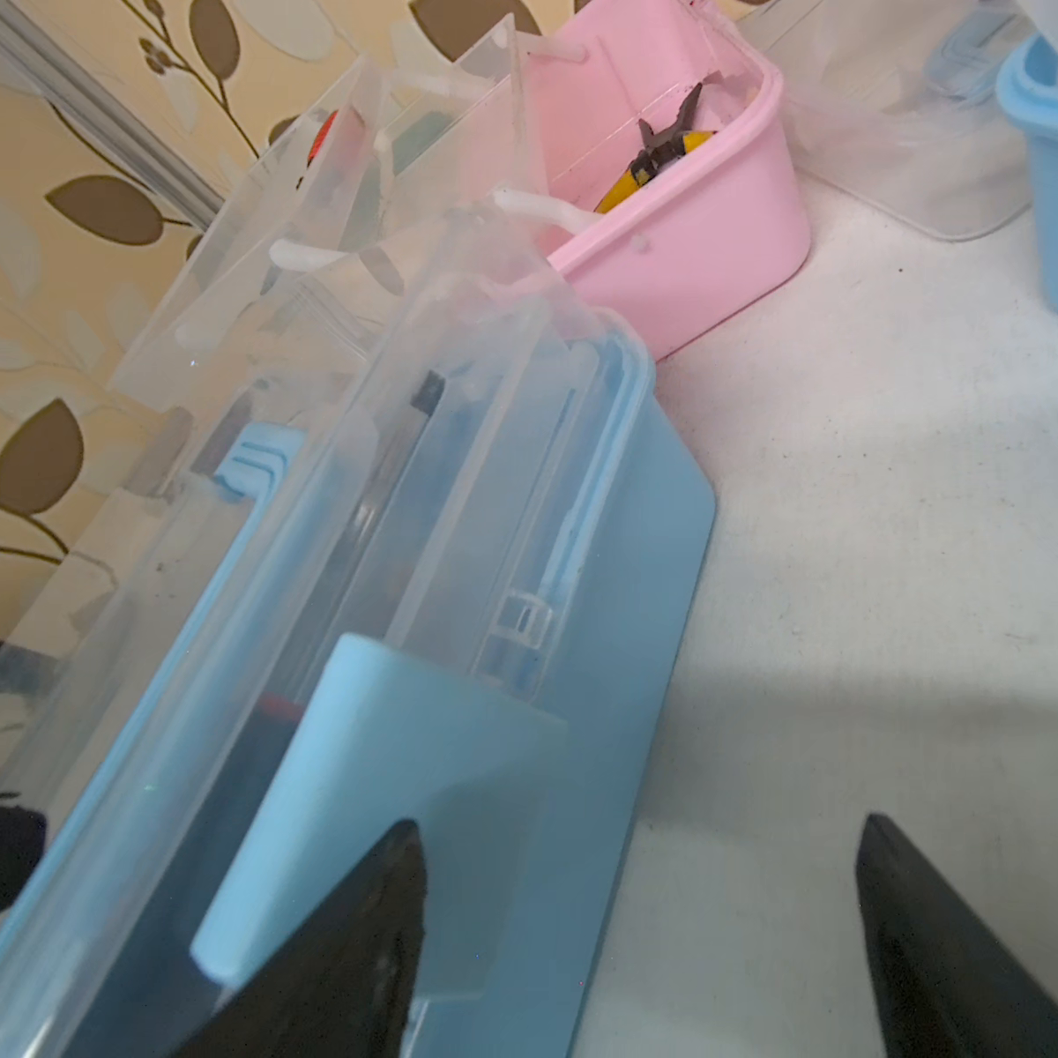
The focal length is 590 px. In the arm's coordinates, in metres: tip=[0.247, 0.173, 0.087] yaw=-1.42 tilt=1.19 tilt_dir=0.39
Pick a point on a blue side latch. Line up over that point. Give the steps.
Blue side latch: at (399, 735)
Where the gripper would land: (781, 918)
Offset right in the image ~ -0.025 m
Offset up in the image ~ 0.014 m
Image right, in the arm's axes = (cos(yaw), sin(yaw)) = (cos(-1.42), sin(-1.42)) = (0.150, -0.989)
Image up, in the arm's axes = (-sin(yaw), cos(yaw)) = (0.989, 0.150)
Move = offset right * image right + offset up * image up = -0.025 * (0.150, -0.989) + 0.014 * (0.989, 0.150) = (0.010, 0.027) m
New position = tip + move = (0.247, 0.173) + (0.010, 0.027) = (0.257, 0.200) m
Length of the move = sqrt(0.010**2 + 0.027**2) = 0.029 m
Lined up before the move (within 0.02 m)? 0.029 >= 0.02, so no
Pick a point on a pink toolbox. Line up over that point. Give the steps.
Pink toolbox: at (719, 221)
Where the gripper would land: (781, 918)
Offset right in the image ~ 0.026 m, ignoring height (the point only appears left of the landing spot because of the viewpoint)
Offset up in the image ~ 0.212 m
Image right, in the arm's axes = (cos(yaw), sin(yaw)) = (cos(-1.42), sin(-1.42)) = (0.150, -0.989)
Image up, in the arm's axes = (-sin(yaw), cos(yaw)) = (0.989, 0.150)
Move = offset right * image right + offset up * image up = 0.026 * (0.150, -0.989) + 0.212 * (0.989, 0.150) = (0.214, 0.006) m
New position = tip + move = (0.247, 0.173) + (0.214, 0.006) = (0.461, 0.179) m
Length of the move = sqrt(0.214**2 + 0.006**2) = 0.214 m
Lined up before the move (within 0.02 m)? 0.214 >= 0.02, so no
